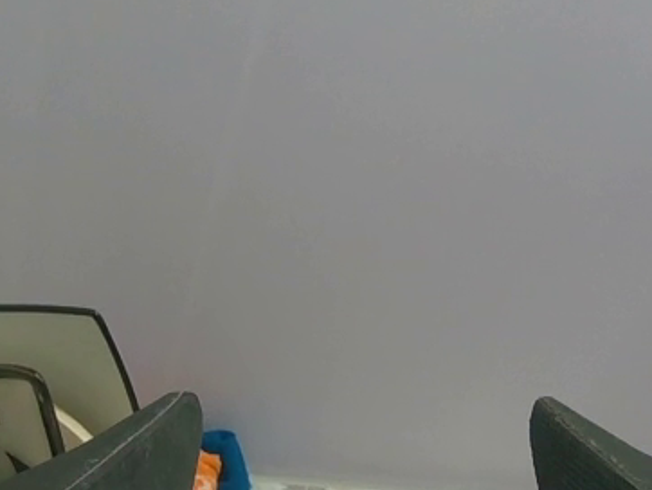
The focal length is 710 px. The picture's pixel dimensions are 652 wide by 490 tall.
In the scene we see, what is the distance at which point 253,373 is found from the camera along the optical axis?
88.2cm

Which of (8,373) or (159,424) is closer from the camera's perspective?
(159,424)

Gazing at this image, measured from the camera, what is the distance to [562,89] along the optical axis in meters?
0.782

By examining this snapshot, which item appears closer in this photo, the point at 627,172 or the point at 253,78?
the point at 253,78

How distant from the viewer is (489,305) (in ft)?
2.947

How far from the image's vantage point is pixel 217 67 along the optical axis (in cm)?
71.6

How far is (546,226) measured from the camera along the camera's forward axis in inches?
33.85

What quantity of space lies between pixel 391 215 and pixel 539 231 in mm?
192

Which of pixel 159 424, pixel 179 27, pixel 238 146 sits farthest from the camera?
pixel 238 146

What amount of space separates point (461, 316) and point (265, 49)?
1.337 feet

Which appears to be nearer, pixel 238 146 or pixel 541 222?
pixel 238 146

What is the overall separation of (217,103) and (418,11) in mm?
220

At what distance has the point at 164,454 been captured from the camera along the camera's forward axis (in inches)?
4.79

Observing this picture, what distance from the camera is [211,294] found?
82.4 centimetres

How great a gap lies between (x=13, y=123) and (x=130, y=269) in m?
0.187

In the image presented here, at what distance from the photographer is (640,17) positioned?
761 mm

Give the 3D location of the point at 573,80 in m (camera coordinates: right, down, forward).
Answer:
(0.272, -0.180, 0.781)

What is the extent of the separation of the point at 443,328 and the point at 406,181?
0.214m

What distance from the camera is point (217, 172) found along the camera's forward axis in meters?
0.762

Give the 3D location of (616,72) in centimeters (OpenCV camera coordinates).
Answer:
(32.2, -18.9, 78.4)

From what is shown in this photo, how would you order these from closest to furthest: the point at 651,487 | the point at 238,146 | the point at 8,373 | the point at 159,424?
the point at 651,487 < the point at 159,424 < the point at 8,373 < the point at 238,146

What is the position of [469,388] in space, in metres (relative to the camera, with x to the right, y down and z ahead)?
(0.198, 0.198, 0.954)

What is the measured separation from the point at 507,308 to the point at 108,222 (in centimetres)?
49.7
